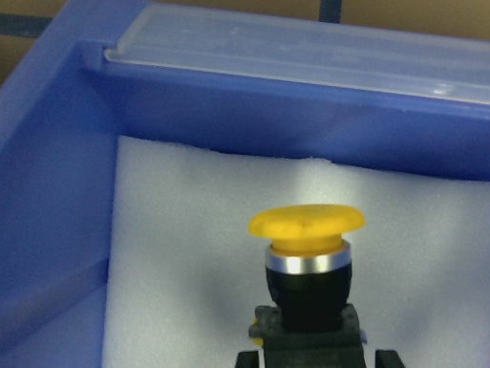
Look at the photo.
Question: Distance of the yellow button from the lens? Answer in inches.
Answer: around 5.5 inches

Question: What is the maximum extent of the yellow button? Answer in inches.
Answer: around 1.4 inches

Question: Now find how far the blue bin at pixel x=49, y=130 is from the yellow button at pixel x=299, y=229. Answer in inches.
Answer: around 3.2 inches

